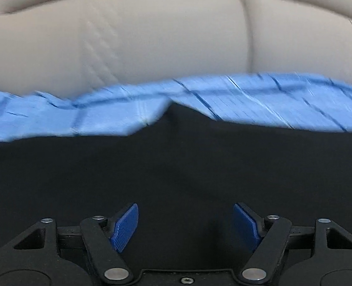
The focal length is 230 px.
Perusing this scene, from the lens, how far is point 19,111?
16.41 inches

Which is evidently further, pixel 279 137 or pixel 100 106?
pixel 100 106

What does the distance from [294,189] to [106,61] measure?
41.5 cm

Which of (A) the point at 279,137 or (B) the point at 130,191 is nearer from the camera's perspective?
(B) the point at 130,191

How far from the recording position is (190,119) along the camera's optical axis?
0.947ft

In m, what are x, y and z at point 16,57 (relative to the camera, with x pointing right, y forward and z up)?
(-0.370, 0.431, 0.199)

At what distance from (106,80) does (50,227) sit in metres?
0.42

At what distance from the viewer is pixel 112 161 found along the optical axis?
0.817 ft

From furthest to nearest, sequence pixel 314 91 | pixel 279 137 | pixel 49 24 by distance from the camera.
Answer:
pixel 314 91 → pixel 49 24 → pixel 279 137

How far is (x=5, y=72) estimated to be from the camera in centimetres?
43.4

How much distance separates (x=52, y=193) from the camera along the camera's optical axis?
0.22 metres

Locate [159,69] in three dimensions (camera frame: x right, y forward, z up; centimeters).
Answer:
(-3.5, 47.8, 15.4)

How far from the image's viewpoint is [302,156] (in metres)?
0.25

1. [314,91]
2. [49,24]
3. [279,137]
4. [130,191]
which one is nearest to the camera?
[130,191]

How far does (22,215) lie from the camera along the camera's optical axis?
189 millimetres

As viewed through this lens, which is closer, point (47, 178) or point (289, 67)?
point (47, 178)

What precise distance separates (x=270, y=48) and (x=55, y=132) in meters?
0.51

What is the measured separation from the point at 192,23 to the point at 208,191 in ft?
1.31

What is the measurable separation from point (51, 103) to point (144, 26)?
255 millimetres

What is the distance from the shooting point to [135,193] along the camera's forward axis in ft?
0.71

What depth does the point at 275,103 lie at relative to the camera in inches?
16.98

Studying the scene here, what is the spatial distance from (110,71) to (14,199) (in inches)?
13.05

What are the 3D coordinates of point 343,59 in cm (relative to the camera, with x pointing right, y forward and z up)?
(48.0, 53.0, 24.8)
